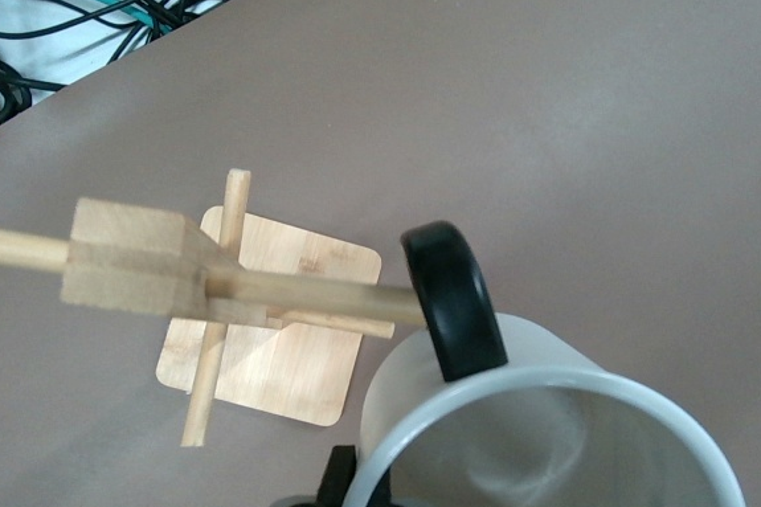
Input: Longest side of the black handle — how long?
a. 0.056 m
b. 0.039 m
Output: b.
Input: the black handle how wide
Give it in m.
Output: 0.015 m
